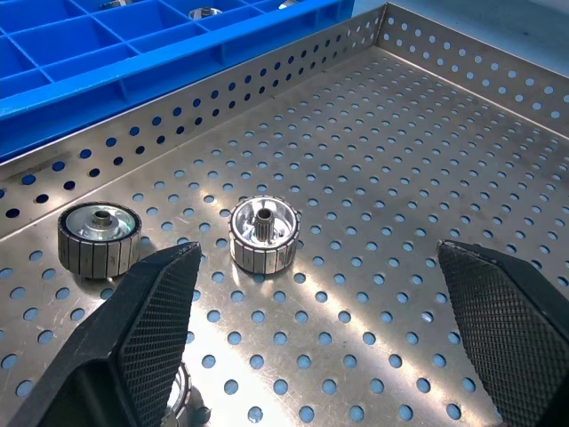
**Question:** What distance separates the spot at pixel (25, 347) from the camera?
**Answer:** ~16.3 cm

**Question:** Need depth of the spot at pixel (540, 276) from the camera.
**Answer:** ~7.2 cm

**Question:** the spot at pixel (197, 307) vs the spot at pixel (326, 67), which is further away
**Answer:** The spot at pixel (326, 67)

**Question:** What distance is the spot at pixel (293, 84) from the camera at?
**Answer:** ~32.3 cm

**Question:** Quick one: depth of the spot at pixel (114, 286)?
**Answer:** ~18.7 cm

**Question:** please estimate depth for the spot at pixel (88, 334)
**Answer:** ~6.1 cm

